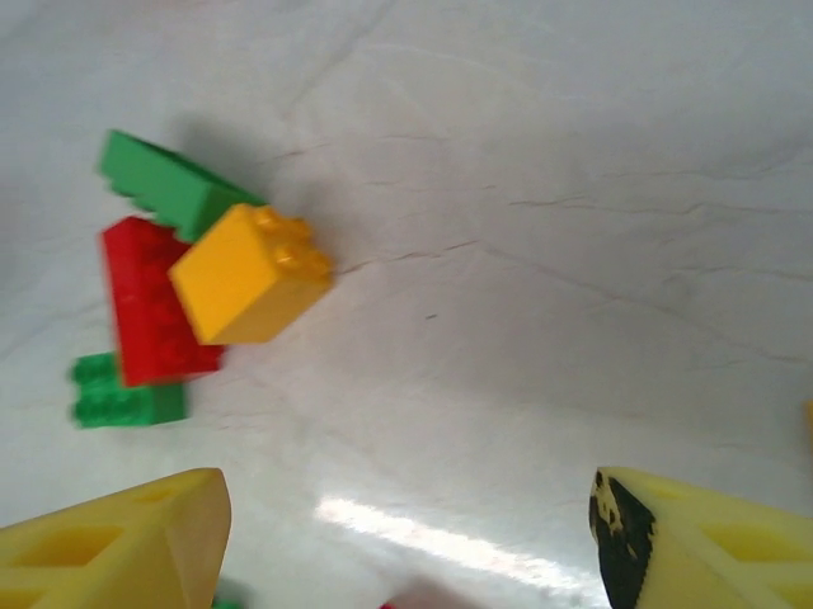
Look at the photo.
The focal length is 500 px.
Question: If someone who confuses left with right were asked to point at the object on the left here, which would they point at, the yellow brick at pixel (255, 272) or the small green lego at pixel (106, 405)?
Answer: the yellow brick

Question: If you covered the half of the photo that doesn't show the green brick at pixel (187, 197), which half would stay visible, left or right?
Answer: left

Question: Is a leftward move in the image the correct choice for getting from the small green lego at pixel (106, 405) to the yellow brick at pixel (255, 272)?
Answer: no

